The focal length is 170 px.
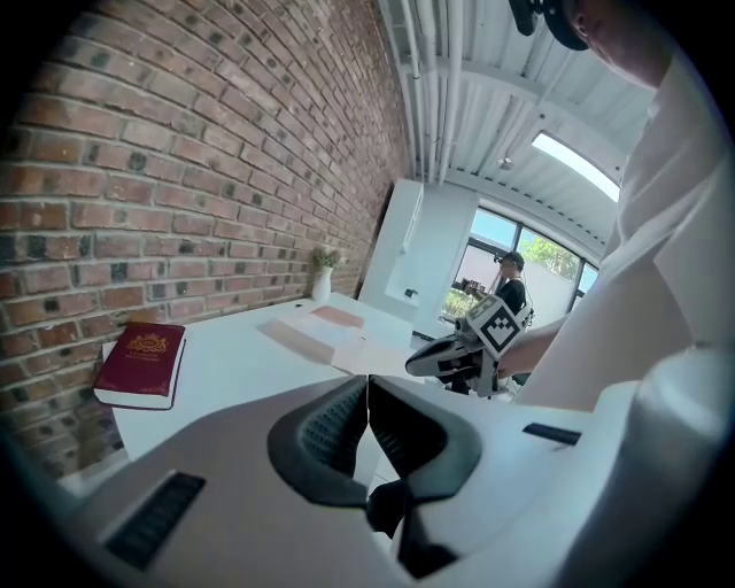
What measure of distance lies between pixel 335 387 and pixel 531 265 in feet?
14.096

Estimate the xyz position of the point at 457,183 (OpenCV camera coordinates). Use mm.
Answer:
(1544, -1947, 2564)

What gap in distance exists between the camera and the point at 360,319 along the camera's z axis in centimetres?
79.4

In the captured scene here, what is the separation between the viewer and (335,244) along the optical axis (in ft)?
3.706

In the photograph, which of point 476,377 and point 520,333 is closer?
point 520,333

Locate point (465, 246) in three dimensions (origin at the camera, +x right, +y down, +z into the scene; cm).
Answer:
(167.0, -82.4, 274.7)

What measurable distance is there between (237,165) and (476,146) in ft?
9.475

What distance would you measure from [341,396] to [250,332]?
22.26 inches

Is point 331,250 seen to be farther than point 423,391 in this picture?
Yes

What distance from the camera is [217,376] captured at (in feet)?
0.974

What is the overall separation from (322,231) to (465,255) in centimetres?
299.9

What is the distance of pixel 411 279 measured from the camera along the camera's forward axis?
9.776ft

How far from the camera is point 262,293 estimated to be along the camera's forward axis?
672 millimetres

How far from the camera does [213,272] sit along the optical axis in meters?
0.434

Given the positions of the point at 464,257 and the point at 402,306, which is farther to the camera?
the point at 464,257

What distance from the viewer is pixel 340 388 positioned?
0.296 feet

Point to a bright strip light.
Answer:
(573, 163)

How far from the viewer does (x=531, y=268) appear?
2772mm
